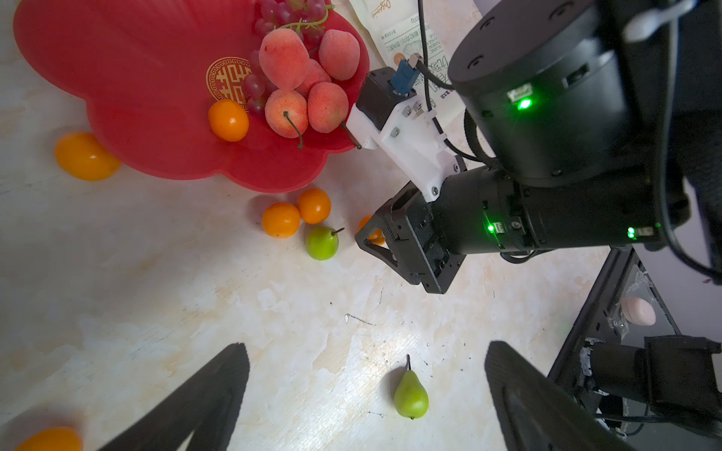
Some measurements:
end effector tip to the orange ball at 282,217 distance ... 15.1 cm
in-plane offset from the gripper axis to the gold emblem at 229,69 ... 13.4 cm left, 9.6 cm up
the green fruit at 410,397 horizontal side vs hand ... right
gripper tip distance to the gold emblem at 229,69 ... 28.5 cm
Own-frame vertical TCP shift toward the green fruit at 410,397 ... down
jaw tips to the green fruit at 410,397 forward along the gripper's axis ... 7.7 cm
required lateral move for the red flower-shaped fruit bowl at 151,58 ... left
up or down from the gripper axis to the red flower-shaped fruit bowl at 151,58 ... up
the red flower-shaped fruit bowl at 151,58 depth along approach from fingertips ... 19.9 cm
